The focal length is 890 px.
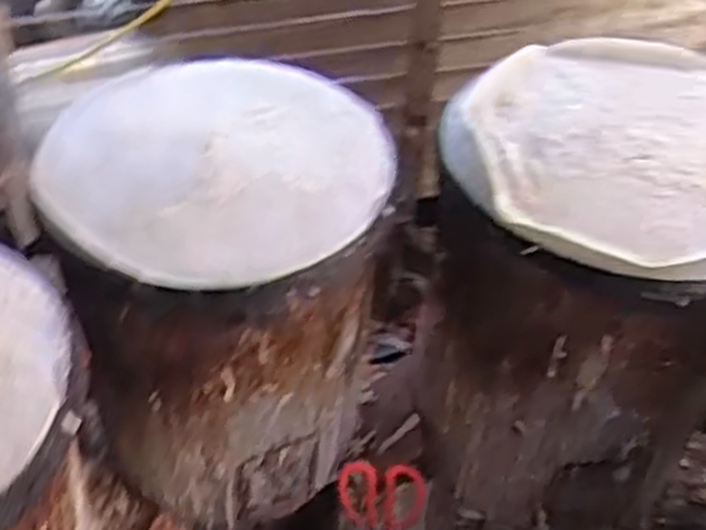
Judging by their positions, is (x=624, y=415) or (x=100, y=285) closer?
(x=100, y=285)

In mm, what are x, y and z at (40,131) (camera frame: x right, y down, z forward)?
(-366, -156, 1009)

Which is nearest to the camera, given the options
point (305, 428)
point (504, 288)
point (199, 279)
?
point (199, 279)

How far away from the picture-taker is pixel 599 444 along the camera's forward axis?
3.482 ft

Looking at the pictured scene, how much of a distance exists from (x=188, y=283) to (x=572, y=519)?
0.62 metres

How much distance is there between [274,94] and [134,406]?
381 mm

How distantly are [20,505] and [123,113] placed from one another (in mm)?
457

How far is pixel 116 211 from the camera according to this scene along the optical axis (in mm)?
851

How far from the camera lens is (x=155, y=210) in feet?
2.80

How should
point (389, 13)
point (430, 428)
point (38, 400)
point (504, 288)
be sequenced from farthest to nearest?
point (389, 13) > point (430, 428) > point (504, 288) > point (38, 400)

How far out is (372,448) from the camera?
1.25 meters

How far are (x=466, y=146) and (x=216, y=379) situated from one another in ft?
1.16

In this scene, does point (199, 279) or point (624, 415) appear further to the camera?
point (624, 415)

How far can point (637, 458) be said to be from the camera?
1.08 meters

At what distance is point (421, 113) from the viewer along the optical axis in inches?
68.93

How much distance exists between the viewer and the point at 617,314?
35.56 inches

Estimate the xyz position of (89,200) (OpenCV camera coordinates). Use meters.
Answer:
(-0.261, -0.064, 0.856)

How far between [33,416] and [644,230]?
1.913ft

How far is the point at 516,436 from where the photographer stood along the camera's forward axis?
1.08 meters

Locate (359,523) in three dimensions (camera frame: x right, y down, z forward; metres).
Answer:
(0.005, 0.362, 1.258)

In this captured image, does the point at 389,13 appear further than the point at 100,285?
Yes

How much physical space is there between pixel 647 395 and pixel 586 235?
0.23 meters

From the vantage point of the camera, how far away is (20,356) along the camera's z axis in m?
0.71
